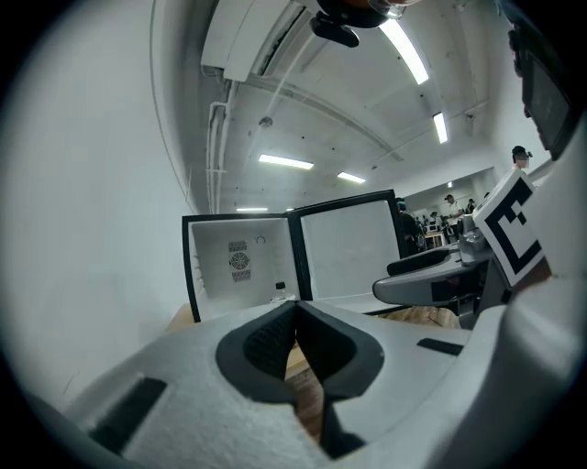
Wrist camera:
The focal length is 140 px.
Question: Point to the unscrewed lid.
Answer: no unscrewed lid in view

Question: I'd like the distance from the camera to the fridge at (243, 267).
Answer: around 2.1 ft

